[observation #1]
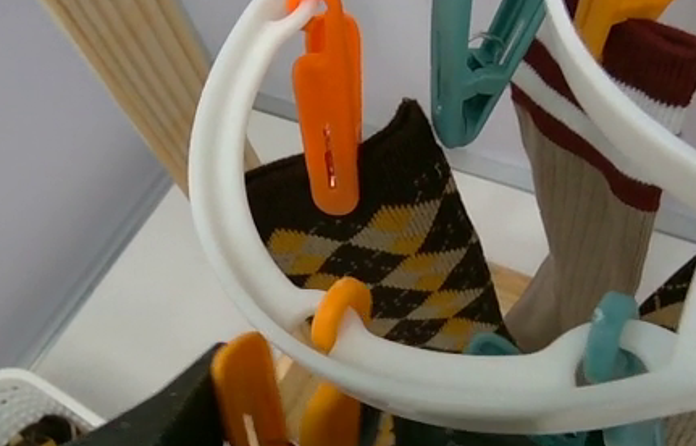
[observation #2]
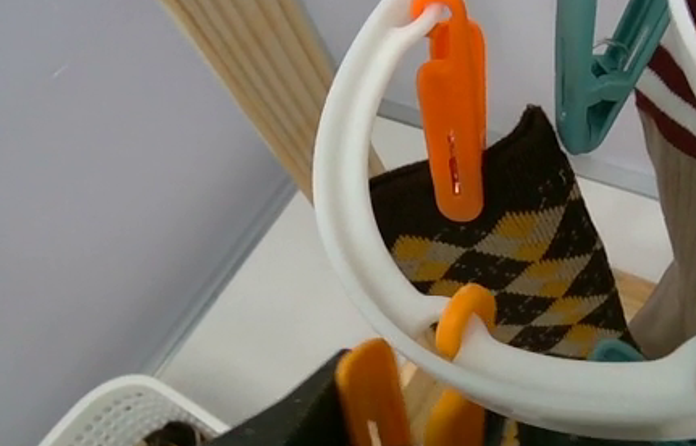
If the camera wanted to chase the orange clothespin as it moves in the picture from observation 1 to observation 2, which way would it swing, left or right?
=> right
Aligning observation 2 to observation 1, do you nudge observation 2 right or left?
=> left
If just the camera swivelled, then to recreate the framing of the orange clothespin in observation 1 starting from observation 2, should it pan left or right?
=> right
